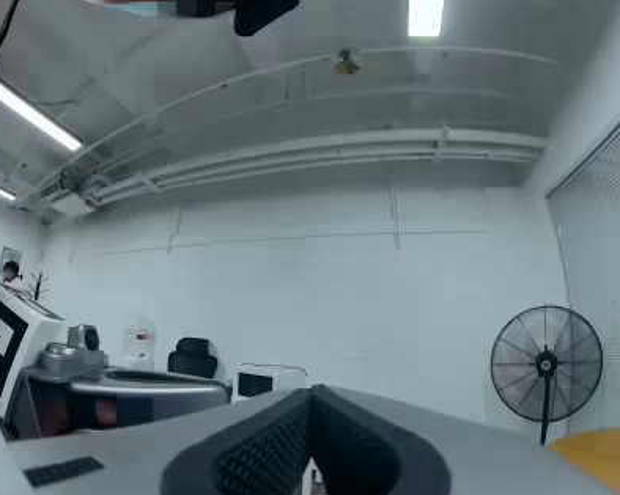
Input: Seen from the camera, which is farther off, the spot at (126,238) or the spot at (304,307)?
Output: the spot at (126,238)
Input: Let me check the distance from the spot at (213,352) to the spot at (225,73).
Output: 2.95 m
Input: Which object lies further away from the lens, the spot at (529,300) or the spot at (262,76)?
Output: the spot at (262,76)
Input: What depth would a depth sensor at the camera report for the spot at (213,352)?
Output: 2.17 m
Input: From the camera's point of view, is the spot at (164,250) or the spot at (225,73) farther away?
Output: the spot at (164,250)
